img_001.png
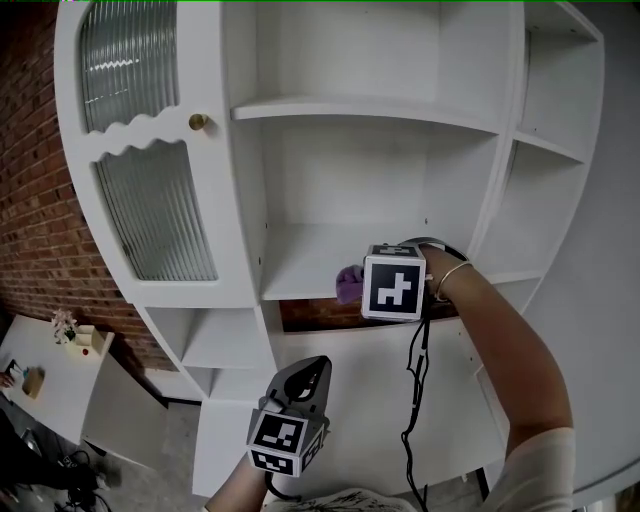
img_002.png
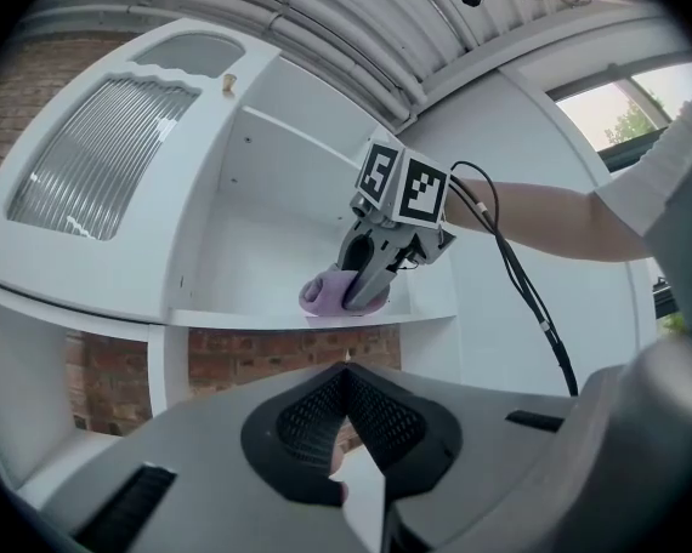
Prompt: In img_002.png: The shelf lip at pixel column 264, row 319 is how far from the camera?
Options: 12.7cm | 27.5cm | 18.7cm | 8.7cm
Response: 18.7cm

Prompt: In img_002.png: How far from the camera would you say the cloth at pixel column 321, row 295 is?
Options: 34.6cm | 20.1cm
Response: 20.1cm

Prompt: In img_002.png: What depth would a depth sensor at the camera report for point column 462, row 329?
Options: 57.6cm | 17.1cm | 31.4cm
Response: 57.6cm

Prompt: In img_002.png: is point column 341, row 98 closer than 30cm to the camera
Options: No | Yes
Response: No

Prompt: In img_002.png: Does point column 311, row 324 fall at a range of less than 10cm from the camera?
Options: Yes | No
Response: No

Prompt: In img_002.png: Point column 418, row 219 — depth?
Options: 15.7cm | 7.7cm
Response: 15.7cm

